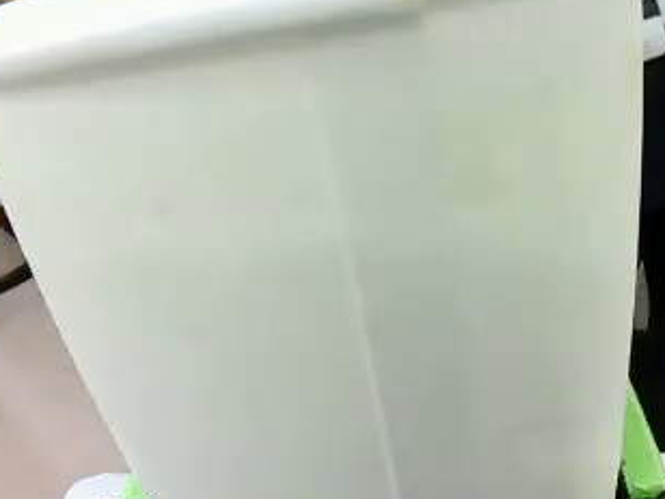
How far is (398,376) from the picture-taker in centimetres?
7.7

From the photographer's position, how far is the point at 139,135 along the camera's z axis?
68 millimetres

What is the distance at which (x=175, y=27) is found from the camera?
0.060m

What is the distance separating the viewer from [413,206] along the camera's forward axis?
68 millimetres

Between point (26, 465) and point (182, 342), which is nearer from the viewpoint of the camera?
point (182, 342)

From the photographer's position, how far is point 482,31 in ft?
0.205

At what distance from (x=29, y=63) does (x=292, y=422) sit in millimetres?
44

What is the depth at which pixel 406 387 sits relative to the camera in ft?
0.254

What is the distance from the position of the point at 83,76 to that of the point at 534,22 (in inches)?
1.57

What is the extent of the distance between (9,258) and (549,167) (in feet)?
1.609

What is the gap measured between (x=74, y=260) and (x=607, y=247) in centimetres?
5.7

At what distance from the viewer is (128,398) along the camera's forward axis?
9.0 cm

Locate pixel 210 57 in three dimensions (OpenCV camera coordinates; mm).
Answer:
(-10, -16, 62)

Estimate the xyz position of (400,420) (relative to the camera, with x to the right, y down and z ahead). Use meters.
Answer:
(0.007, 0.018, 0.079)

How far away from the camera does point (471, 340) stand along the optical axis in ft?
0.249

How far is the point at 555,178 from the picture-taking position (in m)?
0.072

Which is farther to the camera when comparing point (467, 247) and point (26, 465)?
point (26, 465)

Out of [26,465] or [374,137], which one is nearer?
[374,137]

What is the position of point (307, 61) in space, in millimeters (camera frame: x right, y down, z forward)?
(-2, -15, 62)

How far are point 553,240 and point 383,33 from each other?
2.8 cm
